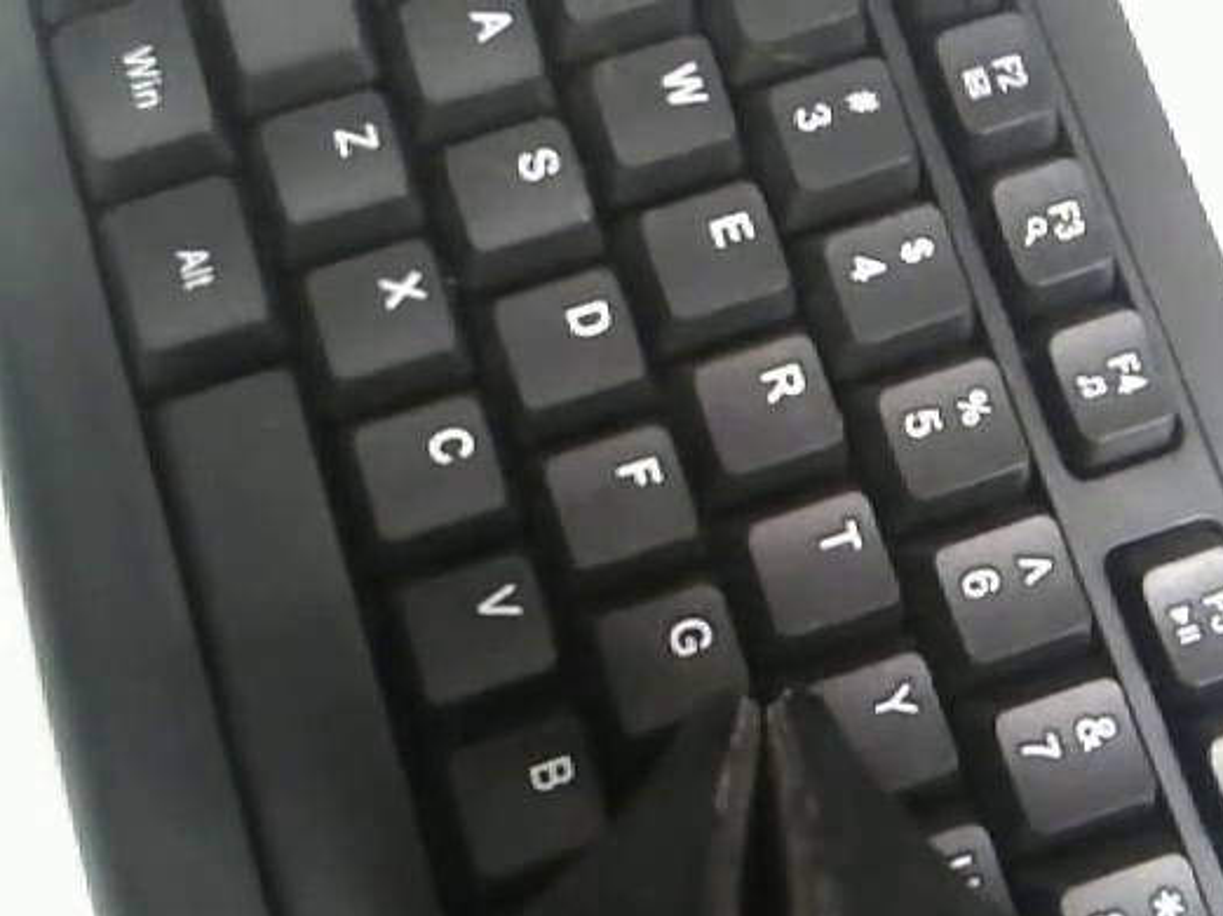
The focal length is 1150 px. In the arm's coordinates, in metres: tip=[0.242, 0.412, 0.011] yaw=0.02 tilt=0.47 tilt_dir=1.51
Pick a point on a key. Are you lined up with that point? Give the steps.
Key: pixel (146, 130)
Where the gripper would land: (759, 836)
Gap right in the image ~ -0.071 m
Gap up in the image ~ 0.077 m
Image right, in the arm's axes = (cos(yaw), sin(yaw)) = (cos(0.02), sin(0.02)) = (1.000, 0.020)
Image up, in the arm's axes = (-sin(yaw), cos(yaw)) = (-0.020, 1.000)
Move = gap right * image right + gap up * image up = -0.071 * (1.000, 0.020) + 0.077 * (-0.020, 1.000) = (-0.073, 0.076) m
Target = tip + move = (0.242, 0.412) + (-0.073, 0.076) = (0.169, 0.488) m
Distance to move = sqrt((-0.073)**2 + 0.076**2) = 0.105 m
Lined up (within 0.02 m)? 0.105 >= 0.02, so no
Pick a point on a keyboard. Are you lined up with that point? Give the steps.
Keyboard: pixel (505, 381)
Where the gripper would land: (759, 836)
Gap right in the image ~ -0.029 m
Gap up in the image ~ 0.049 m
Image right, in the arm's axes = (cos(yaw), sin(yaw)) = (cos(0.02), sin(0.02)) = (1.000, 0.020)
Image up, in the arm's axes = (-sin(yaw), cos(yaw)) = (-0.020, 1.000)
Move = gap right * image right + gap up * image up = -0.029 * (1.000, 0.020) + 0.049 * (-0.020, 1.000) = (-0.030, 0.048) m
Target = tip + move = (0.242, 0.412) + (-0.030, 0.048) = (0.212, 0.460) m
Distance to move = sqrt((-0.030)**2 + 0.048**2) = 0.057 m
Lined up (within 0.02 m)? 0.057 >= 0.02, so no
